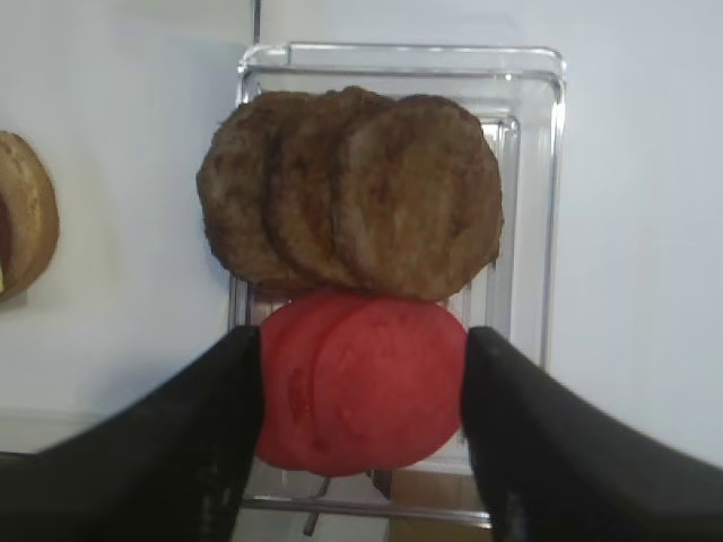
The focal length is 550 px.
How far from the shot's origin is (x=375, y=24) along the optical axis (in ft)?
0.890

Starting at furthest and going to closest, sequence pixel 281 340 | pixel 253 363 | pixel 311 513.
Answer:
pixel 311 513, pixel 281 340, pixel 253 363

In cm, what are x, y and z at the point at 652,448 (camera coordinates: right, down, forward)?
(3.7, 2.5, 7.1)

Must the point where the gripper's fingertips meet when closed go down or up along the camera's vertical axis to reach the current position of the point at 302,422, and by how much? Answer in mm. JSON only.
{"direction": "down", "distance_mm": 46}

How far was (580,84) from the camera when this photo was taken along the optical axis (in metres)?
0.267

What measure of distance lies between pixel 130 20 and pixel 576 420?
28.3cm

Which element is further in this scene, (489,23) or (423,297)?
(489,23)

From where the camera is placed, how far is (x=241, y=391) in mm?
103

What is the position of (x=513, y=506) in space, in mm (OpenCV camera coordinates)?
(23, 40, 88)

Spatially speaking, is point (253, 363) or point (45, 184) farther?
point (45, 184)

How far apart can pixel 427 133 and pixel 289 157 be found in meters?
0.059

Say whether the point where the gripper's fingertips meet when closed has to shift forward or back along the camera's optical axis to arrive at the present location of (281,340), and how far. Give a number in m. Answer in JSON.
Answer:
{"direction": "forward", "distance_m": 0.108}

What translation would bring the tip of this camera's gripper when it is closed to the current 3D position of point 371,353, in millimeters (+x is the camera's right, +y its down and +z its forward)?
(3, 18, 117)

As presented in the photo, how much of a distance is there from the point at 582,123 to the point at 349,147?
0.409 feet

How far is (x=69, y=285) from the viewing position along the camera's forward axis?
28.2cm

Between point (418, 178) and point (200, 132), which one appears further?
point (200, 132)

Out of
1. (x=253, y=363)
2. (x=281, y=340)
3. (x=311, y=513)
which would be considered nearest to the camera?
(x=253, y=363)

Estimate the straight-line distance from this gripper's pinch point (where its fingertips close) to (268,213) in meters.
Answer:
0.109

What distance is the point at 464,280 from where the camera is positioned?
0.807 ft

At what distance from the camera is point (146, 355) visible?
0.280 m

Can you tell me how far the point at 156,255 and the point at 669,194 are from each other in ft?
0.828

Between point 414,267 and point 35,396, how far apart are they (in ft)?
0.681

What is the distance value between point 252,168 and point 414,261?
7.5 cm

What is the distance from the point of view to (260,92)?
0.746ft

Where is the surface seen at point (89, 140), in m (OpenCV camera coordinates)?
(-0.138, -0.057, 0.279)

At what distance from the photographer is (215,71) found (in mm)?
274

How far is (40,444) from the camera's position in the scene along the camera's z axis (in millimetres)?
283
